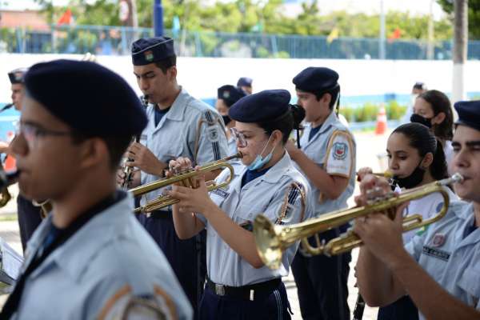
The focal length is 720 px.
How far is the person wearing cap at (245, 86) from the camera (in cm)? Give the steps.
Edges: (245, 76), (245, 94)
True size ≈ 26.0 cm
Apparent size = 94 - 76 = 18 px
Depth = focal length · true size / apparent size = 720 · 26.0 / 18 = 1040.0 cm
